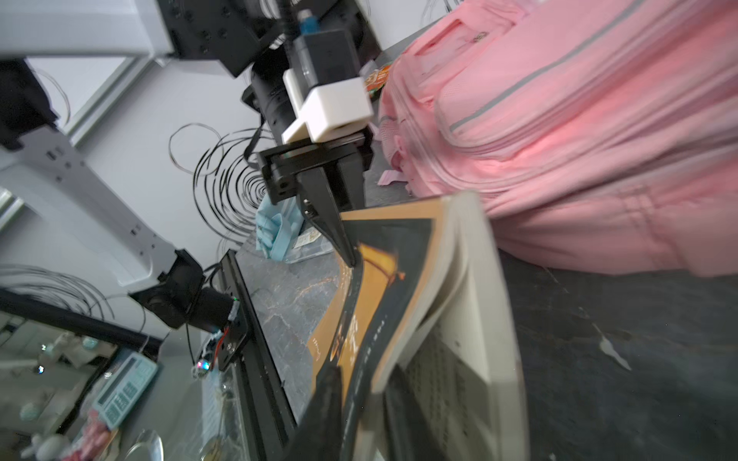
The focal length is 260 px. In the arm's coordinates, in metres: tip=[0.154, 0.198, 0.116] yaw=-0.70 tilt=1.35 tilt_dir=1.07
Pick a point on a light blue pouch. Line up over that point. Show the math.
Light blue pouch: pixel (280, 219)
Where the gripper would land: (479, 429)
Offset right in the image ≈ -0.219 m
Offset up in the image ≈ 0.288 m
Image right, in the arm's axes = (cos(yaw), sin(yaw)) = (cos(-0.70), sin(-0.70)) = (0.765, -0.644)
Image up, in the arm's axes = (-sin(yaw), cos(yaw)) = (0.644, 0.765)
Move = offset right × image right + offset up × image up = -0.219 × (0.765, -0.644) + 0.288 × (0.644, 0.765) = (0.018, 0.361) m
Goal = tip + move = (0.154, 0.198) + (0.018, 0.361) = (0.172, 0.559) m
Distance to move = √(0.018² + 0.361²) = 0.361 m
Lined up already (within 0.02 m)? 0.361 ≥ 0.02, so no
